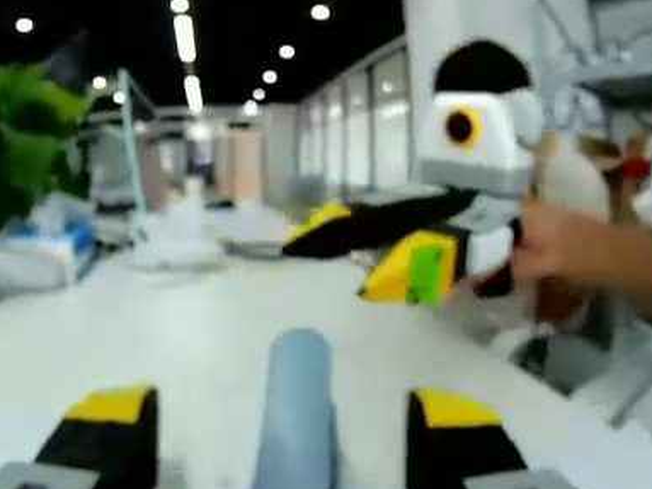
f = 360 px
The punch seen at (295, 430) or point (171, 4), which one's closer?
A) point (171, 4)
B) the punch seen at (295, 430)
B
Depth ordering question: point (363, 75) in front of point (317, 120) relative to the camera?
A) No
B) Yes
B
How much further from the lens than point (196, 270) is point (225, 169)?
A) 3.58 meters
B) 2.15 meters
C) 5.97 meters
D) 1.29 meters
C
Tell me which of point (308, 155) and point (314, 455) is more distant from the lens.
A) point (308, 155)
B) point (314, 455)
A
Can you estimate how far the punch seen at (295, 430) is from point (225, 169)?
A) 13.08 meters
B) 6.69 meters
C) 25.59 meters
B
